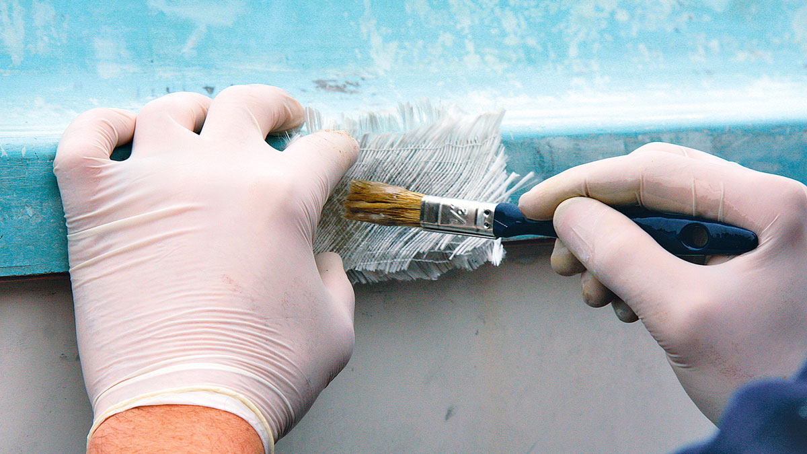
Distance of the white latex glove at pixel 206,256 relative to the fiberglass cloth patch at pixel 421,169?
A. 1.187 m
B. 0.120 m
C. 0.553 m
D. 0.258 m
B.
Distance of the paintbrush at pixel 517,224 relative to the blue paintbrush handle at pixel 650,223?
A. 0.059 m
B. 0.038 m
A.
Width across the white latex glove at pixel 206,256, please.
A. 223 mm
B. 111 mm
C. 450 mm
B.
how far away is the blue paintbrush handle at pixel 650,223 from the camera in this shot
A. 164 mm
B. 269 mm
B.
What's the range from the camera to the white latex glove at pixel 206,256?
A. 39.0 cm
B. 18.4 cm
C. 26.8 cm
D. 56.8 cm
C.
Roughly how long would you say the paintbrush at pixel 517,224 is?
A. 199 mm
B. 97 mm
A.
